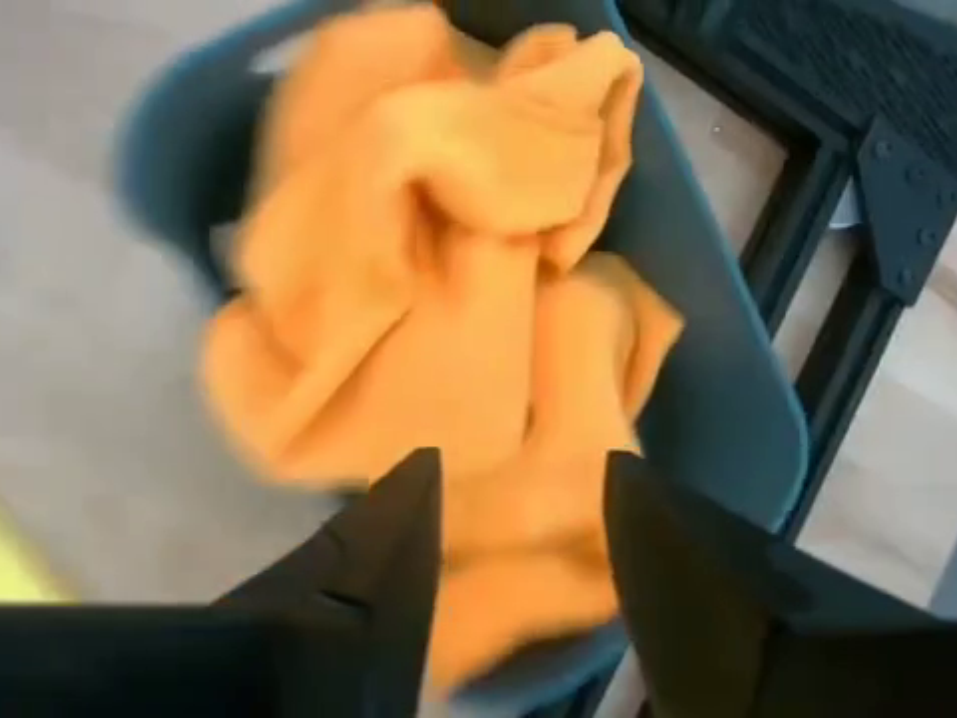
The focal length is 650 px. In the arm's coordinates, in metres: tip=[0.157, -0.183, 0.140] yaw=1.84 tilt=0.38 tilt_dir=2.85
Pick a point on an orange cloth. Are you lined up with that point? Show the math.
Orange cloth: at (423, 342)
Spot straight below the gripper: (454, 422)
Error right in the picture: about -0.007 m
Error up in the picture: about 0.022 m
Picture right, in the arm's axes = (cos(yaw), sin(yaw)) = (cos(1.84), sin(1.84)) = (-0.266, 0.964)
Picture up, in the arm's axes = (-sin(yaw), cos(yaw)) = (-0.964, -0.266)
Move = error right * picture right + error up * picture up = -0.007 * (-0.266, 0.964) + 0.022 * (-0.964, -0.266) = (-0.019, -0.013) m
Goal = tip + move = (0.157, -0.183) + (-0.019, -0.013) = (0.138, -0.196) m
Distance to move = sqrt((-0.019)^2 + (-0.013)^2) = 0.023 m
Lined up (within 0.02 m)? 0.023 >= 0.02, so no
